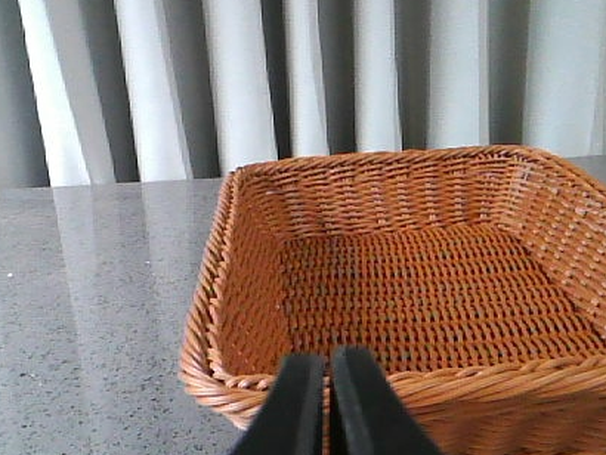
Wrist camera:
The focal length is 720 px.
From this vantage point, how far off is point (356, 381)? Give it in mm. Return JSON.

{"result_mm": 99}

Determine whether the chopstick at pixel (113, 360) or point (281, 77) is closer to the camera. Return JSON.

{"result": null}

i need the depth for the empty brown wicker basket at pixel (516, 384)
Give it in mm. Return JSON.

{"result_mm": 239}

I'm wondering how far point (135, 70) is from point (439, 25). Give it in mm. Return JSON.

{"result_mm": 313}

